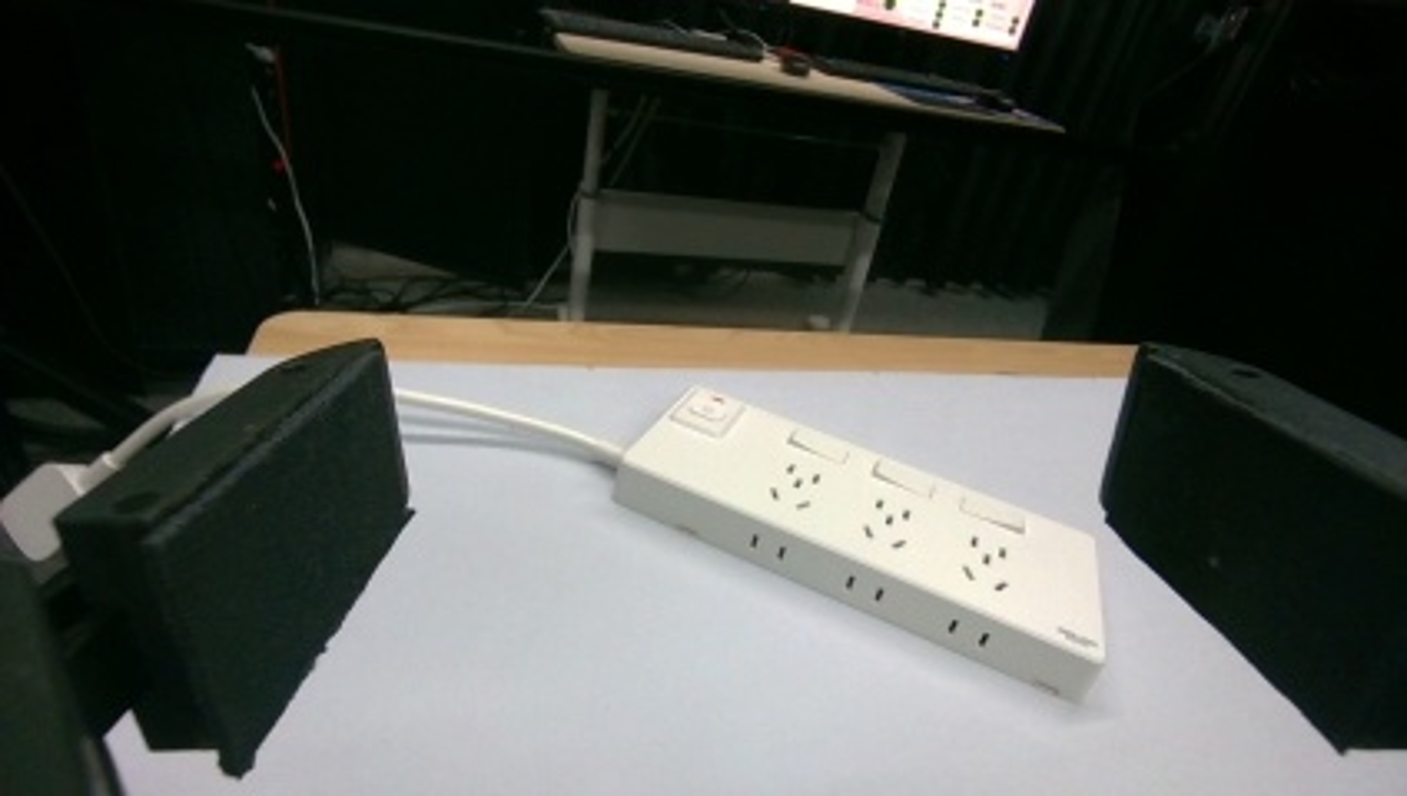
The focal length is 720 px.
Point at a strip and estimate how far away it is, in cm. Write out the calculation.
Position in the image: (864, 538)
Edges: (644, 433), (1102, 627)
Size in pixels = √((1102 − 644)² + (627 − 433)²) = 497 px
True size ≈ 21.5 cm
Depth = focal length × true size / size in pixels = 720 × 21.5 / 497 = 31.1 cm
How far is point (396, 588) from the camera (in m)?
0.277
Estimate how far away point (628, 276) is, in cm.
234.1
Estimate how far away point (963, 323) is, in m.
2.522
